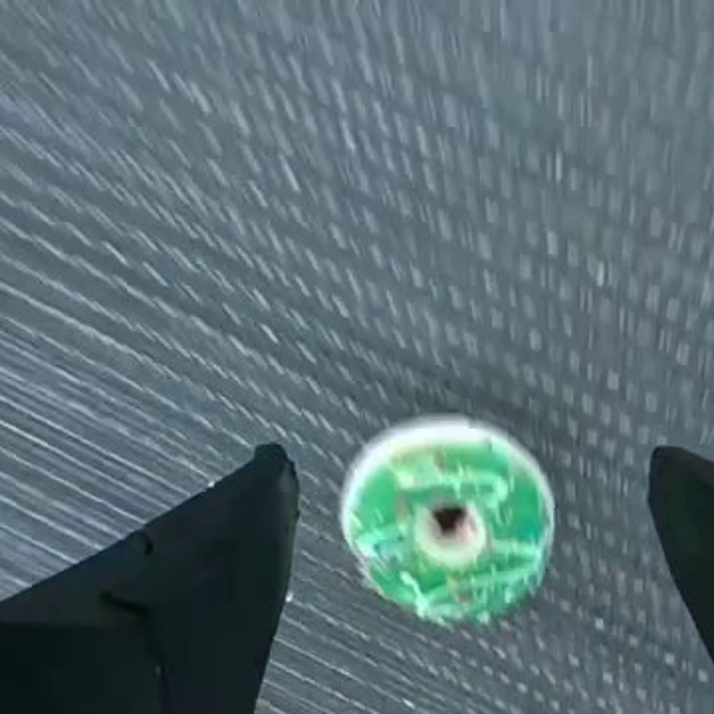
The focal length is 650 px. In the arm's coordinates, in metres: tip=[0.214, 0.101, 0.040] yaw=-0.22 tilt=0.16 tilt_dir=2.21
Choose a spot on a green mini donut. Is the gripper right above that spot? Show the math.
Green mini donut: at (445, 520)
Spot straight below the gripper: (484, 387)
Gap right in the image ≈ -0.007 m
Gap up in the image ≈ -0.027 m
Image right, in the arm's axes = (cos(yaw), sin(yaw)) = (cos(-0.22), sin(-0.22)) = (0.976, -0.218)
Image up, in the arm's axes = (-sin(yaw), cos(yaw)) = (0.218, 0.976)
Move = gap right * image right + gap up * image up = -0.007 * (0.976, -0.218) + (-0.027) * (0.218, 0.976) = (-0.013, -0.025) m
Goal = tip + move = (0.214, 0.101) + (-0.013, -0.025) = (0.201, 0.076) m
Length of the move = sqrt((-0.013)^2 + (-0.025)^2) = 0.028 m
Lined up (within 0.02 m)? 0.028 >= 0.02, so no
